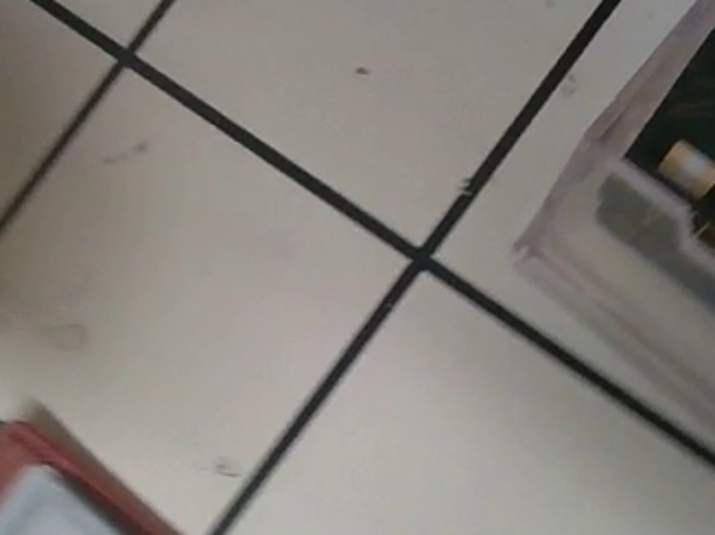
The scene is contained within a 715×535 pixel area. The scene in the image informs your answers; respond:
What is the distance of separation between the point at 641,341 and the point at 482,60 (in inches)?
3.14

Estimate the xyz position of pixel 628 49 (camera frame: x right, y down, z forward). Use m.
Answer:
(0.066, -0.053, 0.218)

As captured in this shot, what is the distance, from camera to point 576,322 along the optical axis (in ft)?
0.675

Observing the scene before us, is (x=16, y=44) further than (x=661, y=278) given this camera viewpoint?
Yes

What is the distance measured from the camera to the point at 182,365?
0.710 ft

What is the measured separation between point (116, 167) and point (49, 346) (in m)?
0.051

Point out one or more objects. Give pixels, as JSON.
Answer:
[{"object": "clear tray", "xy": [589, 228]}]

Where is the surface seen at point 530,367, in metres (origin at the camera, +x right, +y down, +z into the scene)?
(0.040, 0.024, 0.205)

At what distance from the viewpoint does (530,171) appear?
215 millimetres

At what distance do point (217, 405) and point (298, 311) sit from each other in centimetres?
3.1

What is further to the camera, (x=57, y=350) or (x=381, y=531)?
(x=57, y=350)

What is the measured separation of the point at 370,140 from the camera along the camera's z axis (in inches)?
8.76

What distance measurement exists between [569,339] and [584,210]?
3.1 cm

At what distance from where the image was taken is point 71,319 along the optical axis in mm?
223

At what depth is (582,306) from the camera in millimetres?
206

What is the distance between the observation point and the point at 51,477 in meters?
0.207

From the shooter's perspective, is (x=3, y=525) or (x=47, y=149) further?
(x=47, y=149)

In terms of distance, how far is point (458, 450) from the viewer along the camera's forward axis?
203 mm
